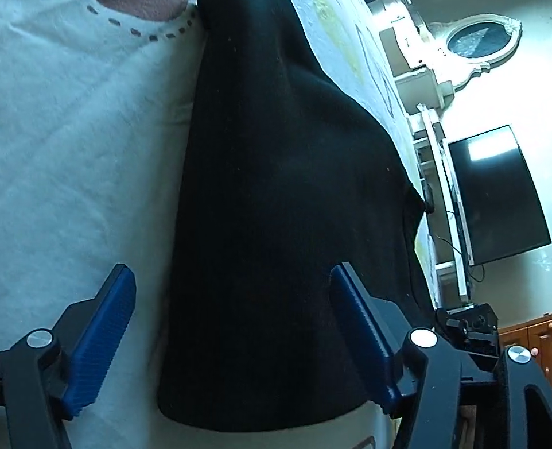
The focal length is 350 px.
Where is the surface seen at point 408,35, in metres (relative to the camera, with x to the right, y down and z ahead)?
(1.096, -1.429, 2.364)

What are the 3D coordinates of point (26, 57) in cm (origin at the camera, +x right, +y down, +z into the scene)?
(-9.1, -5.9, 9.5)

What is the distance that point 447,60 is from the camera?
2556mm

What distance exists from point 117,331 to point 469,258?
2.049 metres

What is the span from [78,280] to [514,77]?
3090mm

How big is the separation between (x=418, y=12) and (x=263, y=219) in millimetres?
3583

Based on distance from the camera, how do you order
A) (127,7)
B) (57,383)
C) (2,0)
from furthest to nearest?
1. (127,7)
2. (2,0)
3. (57,383)

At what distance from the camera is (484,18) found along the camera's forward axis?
2.433 metres

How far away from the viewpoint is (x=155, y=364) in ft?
0.415

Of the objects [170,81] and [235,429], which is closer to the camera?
[235,429]

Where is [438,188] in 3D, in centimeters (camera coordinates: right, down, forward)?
(106.5, -20.4, 213.7)

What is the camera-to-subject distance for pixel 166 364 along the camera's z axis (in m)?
0.128

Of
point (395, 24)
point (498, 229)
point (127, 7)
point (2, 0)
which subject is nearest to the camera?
point (2, 0)

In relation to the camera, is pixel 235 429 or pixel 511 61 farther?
pixel 511 61

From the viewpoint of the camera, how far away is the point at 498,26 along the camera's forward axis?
2323 mm

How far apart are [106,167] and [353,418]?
0.297 meters

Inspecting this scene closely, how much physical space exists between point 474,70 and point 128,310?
3107 millimetres

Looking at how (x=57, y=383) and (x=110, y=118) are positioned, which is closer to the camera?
(x=57, y=383)

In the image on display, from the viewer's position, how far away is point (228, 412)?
120mm

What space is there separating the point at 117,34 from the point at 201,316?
13.3cm

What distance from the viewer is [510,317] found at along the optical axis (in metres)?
1.768

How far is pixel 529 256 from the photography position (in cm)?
181.5

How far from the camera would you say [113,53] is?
134 millimetres
